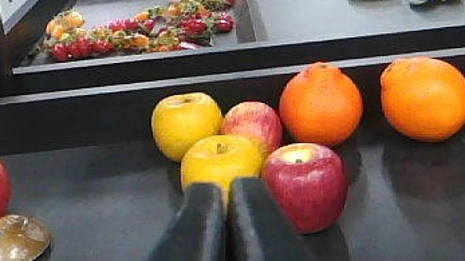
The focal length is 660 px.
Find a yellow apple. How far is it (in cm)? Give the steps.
Pixel: (184, 119)
Opposite edges: (155, 141), (213, 99)
Apparent span = √((213 - 155)² + (141 - 99)²) = 72 px
Real span ≈ 8.0 cm
Distance from the camera = focal length · real span / apparent span = 660 · 8.0 / 72 = 73.3 cm
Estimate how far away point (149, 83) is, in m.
0.822
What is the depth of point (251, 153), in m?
0.638
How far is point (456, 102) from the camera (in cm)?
71.3
